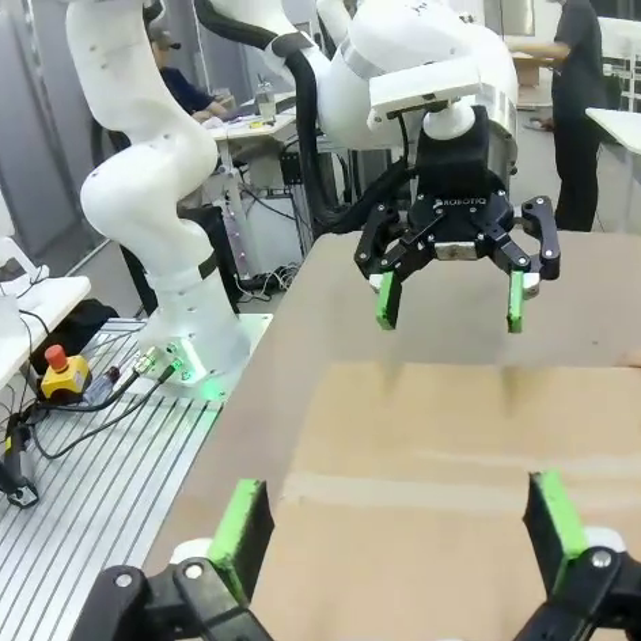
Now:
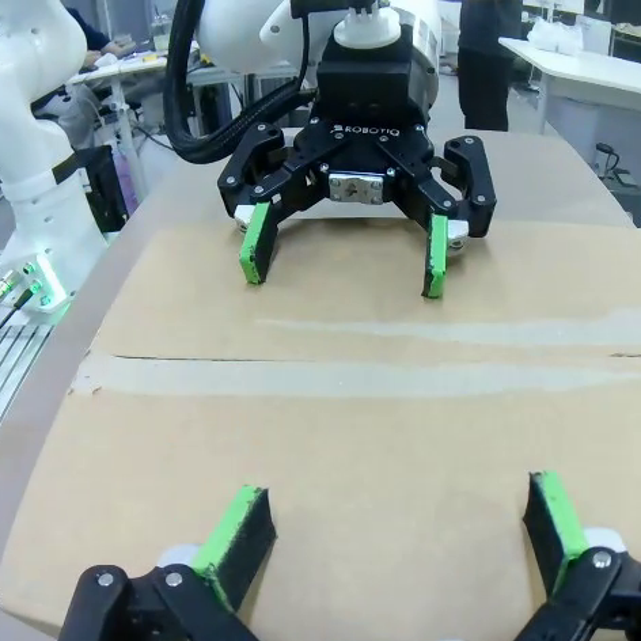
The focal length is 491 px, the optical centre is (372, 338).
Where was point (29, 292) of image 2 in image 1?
[171, 368]
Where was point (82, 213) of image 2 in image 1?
[222, 303]
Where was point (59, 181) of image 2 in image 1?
[204, 276]
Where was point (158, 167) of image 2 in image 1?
[266, 229]
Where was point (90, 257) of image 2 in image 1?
[230, 340]
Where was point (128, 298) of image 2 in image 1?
[312, 424]
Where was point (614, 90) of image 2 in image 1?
out of view
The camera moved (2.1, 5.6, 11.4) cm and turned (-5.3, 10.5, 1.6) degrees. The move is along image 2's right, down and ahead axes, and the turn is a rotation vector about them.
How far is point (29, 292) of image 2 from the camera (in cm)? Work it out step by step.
In image 1: (171, 368)
Lens distortion: too large to triangulate
Estimated depth ≈ 55.5 cm
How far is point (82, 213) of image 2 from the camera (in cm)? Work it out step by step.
In image 1: (222, 303)
Lens distortion: too large to triangulate
Estimated depth ≈ 57.0 cm
